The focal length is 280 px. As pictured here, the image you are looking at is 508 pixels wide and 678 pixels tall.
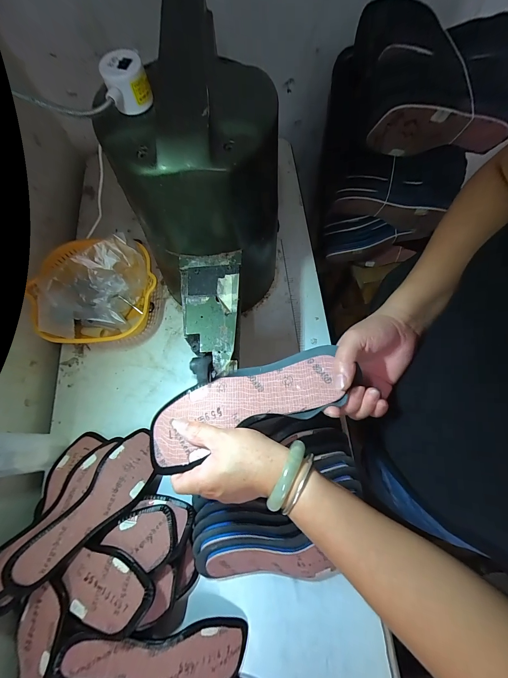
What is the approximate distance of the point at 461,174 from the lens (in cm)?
50.9

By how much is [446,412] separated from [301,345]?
247 mm

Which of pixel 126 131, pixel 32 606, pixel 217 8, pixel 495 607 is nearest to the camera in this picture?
pixel 495 607

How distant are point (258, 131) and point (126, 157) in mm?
136

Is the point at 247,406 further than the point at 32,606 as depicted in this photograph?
No

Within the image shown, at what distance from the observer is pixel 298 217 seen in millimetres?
632

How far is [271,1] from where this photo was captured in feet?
1.438

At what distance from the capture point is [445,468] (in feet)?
1.251

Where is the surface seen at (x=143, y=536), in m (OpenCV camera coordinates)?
(-0.152, 0.271, 0.387)

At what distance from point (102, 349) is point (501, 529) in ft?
2.123

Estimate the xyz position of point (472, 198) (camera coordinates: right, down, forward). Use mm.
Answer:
(243, -157, 312)

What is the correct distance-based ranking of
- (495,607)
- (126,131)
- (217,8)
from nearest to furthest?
(495,607) < (126,131) < (217,8)

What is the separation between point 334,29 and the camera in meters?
0.505

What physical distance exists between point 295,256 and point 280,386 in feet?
1.229

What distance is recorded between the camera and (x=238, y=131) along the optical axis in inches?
10.96

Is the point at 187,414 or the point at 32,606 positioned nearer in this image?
the point at 187,414

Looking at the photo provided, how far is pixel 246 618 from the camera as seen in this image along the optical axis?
15.87 inches

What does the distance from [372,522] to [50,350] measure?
58.0cm

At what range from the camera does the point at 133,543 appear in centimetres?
38.2

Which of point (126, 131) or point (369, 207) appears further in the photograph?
point (369, 207)

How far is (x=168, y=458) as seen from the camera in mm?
309

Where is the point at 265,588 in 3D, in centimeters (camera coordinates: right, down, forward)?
(1.6, 37.0, 41.6)

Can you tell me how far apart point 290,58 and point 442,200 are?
434 mm
